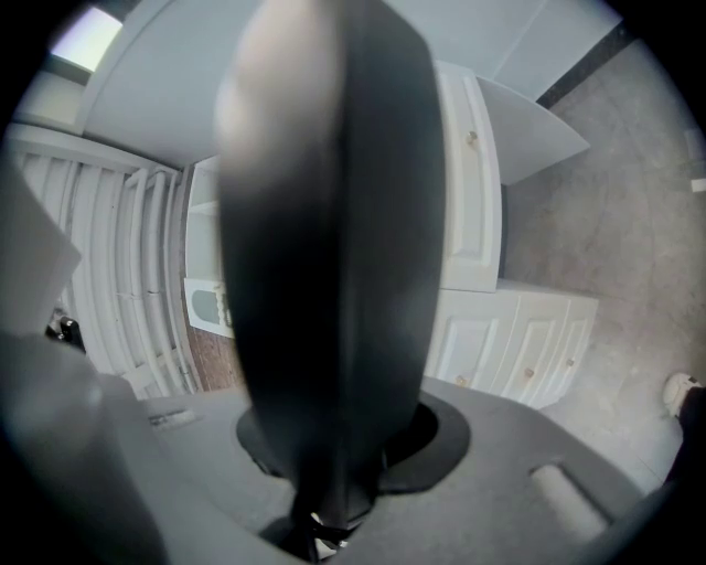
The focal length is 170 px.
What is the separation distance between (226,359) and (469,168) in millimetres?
1874

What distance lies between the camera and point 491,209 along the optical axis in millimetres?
237

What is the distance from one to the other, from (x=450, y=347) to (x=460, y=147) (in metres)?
0.379

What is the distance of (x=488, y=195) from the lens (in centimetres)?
23.3

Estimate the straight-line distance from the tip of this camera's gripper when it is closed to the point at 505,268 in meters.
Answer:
1.261

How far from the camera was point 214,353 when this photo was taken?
1205 millimetres

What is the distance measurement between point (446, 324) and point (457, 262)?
0.118 meters

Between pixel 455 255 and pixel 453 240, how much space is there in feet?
0.087

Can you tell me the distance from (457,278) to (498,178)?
0.212m

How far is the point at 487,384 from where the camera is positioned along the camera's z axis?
30.3 cm

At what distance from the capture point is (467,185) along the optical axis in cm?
23.4

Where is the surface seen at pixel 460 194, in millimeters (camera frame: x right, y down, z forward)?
(180, -153, 238)

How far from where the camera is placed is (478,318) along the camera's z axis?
282 mm

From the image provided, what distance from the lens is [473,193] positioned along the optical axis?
0.772 feet

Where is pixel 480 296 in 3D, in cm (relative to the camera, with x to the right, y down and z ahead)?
(23.9, 2.3, 27.6)

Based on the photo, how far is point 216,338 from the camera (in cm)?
117.7

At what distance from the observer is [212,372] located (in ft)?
4.093

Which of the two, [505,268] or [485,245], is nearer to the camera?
[485,245]

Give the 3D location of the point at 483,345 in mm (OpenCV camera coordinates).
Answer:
(270, 131, 290)

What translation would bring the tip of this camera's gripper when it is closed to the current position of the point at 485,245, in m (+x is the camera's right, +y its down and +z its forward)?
(0.241, -0.122, 0.145)

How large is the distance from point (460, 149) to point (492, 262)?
214mm
